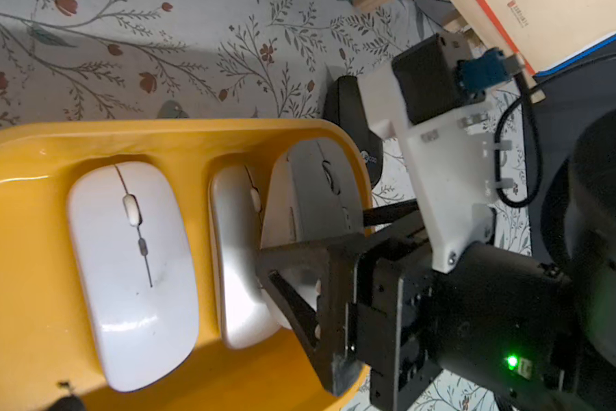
Q1. is a 2 cm opening between the fingers too small for the white mouse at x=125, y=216? True or false?
A1. True.

Q2. Would the white mouse need to be nudged right or left to be horizontally centred in the image?
A2. Right.

